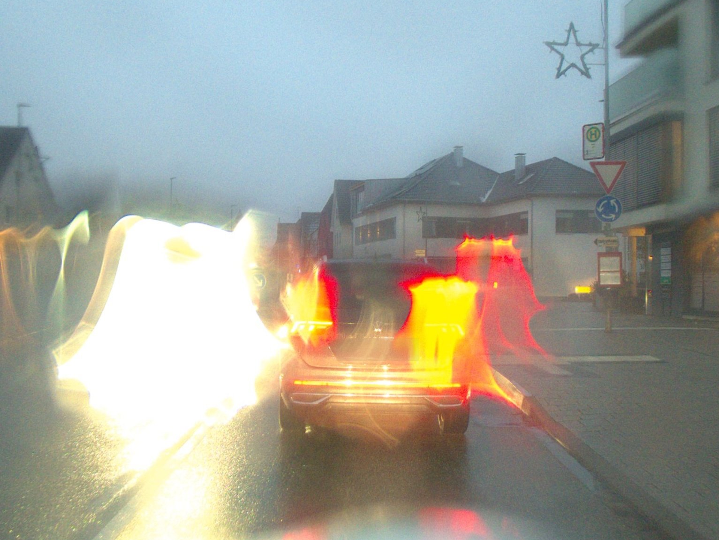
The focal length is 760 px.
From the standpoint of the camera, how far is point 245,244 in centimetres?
1936

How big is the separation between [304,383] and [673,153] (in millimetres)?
20286

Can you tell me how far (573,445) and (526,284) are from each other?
170 feet

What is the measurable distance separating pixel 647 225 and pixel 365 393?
886 inches

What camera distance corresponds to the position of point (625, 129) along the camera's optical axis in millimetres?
26661

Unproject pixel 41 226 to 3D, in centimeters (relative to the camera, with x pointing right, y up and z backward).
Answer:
(-2803, 366, -6607)

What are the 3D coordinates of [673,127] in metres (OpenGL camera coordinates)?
(9.61, 4.13, -23.46)

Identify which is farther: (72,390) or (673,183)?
(673,183)

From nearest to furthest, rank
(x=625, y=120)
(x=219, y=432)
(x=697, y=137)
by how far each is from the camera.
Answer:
1. (x=219, y=432)
2. (x=697, y=137)
3. (x=625, y=120)

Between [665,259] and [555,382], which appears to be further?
[665,259]

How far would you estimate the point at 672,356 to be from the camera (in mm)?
11996

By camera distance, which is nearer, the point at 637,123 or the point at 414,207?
the point at 637,123

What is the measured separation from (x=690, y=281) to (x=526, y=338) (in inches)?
415

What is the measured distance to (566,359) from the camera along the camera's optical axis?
11885 millimetres

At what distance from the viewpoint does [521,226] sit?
59703mm

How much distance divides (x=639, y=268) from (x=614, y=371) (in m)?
18.6

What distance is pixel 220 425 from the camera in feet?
24.2

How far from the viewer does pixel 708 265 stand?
2267cm

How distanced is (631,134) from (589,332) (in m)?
11.8

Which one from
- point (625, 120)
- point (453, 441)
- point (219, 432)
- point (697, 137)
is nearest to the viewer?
point (453, 441)

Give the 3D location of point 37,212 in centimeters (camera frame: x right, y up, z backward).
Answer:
(-2765, 465, -6428)

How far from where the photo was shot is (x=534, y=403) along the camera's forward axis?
8.49m

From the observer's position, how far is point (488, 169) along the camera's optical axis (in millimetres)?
71114
